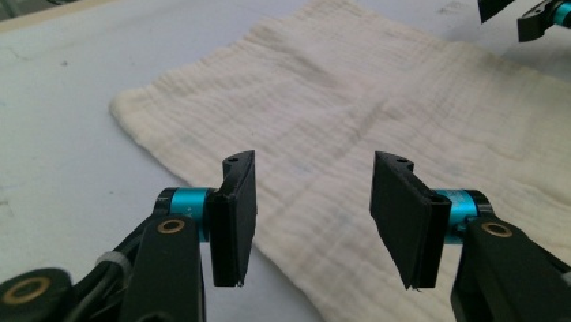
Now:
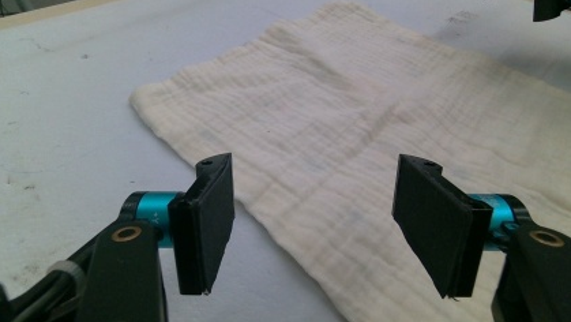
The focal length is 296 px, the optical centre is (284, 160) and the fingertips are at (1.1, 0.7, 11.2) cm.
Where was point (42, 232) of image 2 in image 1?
[15, 250]
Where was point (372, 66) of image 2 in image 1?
[360, 61]
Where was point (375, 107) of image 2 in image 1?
[363, 104]
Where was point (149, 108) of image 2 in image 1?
[130, 114]
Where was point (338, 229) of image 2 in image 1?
[325, 234]
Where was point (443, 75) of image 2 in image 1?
[433, 68]
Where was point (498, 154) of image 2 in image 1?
[491, 148]
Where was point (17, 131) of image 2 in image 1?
out of view
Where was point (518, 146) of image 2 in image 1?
[512, 139]
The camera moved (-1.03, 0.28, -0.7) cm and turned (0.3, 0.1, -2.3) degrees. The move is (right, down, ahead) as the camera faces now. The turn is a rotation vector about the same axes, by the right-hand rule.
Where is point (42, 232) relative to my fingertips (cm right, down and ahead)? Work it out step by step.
Match in image 1: (15, 250)
Lens distortion: small
Without the rotation = (15, 250) rotated by (-0.3, -0.1, 2.3) degrees = (10, 241)
Shift in x = 10 - 42 = -32 px
Pixels from centre = 10 - 284 = -274 px
Depth = (focal length · move right - pixels from centre · move ahead) / shift = (296 · (-1.03) - (-274) · (-0.7)) / (-32) = (-304.88 - 191.8) / (-32) = -496.68 / (-32) = 15.5 cm
Right of the camera = (x - centre x) · depth / focal length = (42 - 284) · 15.5 / 296 = -12.7 cm
Down from the camera = (y - centre y) · depth / focal length = (232 - 160) · 15.5 / 296 = 3.8 cm
From the fingertips = (right, down, depth) - fingertips = (-12.7, 3.8, 15.5) - (1.1, 0.7, 11.2) = (-13.8, 3.1, 4.3) cm
Would closing now pinch that exact spot? no
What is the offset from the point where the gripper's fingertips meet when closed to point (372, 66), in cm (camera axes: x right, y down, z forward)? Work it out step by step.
Match in image 1: (360, 61)
Lens distortion: small
Without the rotation = (360, 61) rotated by (-0.3, -0.1, 2.3) degrees = (363, 66)
Shift in x = 363 - 372 = -9 px, too small to triangulate
Depth ≈ 29.2 cm
Right of the camera = (x - centre x) · depth / focal length = (372 - 284) · 29.2 / 296 = 8.7 cm
Down from the camera = (y - centre y) · depth / focal length = (66 - 160) · 29.2 / 296 = -9.3 cm
From the fingertips = (right, down, depth) - fingertips = (8.7, -9.3, 29.2) - (1.1, 0.7, 11.2) = (7.6, -10.0, 18.0) cm
Would closing now pinch that exact spot? no
